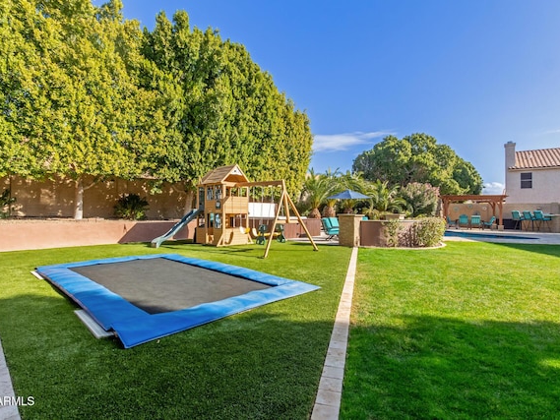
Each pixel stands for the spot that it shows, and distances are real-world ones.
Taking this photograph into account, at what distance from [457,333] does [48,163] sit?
1535 centimetres

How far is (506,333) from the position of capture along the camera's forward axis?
3.74 meters

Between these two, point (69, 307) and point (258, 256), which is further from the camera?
point (258, 256)

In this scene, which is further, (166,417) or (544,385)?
(544,385)

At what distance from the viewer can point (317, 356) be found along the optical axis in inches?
125

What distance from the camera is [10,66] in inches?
440

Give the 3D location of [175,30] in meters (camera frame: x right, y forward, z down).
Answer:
(-5.57, 16.09, -9.61)

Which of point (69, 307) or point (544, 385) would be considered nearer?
point (544, 385)

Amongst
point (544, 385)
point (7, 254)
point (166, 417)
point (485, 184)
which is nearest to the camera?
point (166, 417)

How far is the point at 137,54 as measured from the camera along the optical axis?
1518 cm

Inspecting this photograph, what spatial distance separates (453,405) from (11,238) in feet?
50.1

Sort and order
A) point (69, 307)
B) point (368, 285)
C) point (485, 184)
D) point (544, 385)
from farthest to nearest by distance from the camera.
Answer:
point (485, 184) > point (368, 285) > point (69, 307) > point (544, 385)

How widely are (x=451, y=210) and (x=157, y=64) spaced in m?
26.0

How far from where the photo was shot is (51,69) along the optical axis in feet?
39.5

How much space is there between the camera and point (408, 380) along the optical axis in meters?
2.70

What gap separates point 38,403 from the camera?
7.79 ft

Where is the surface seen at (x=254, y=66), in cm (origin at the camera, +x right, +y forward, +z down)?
(-165, 1948, -929)

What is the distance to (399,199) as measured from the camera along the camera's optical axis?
20607mm

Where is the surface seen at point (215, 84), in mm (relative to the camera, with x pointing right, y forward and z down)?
(-3605, 16729, -6992)

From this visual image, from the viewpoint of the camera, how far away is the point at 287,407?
232cm

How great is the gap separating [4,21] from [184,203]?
12283 mm

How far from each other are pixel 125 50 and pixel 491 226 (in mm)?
28344

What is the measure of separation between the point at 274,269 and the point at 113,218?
13793 millimetres
